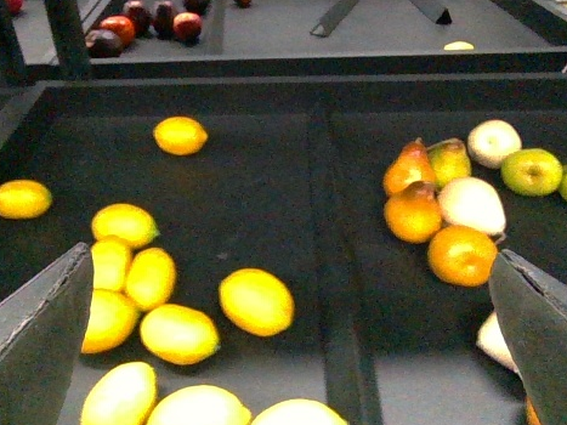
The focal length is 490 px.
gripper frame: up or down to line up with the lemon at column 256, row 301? down
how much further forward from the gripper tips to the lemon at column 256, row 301 0.289 m
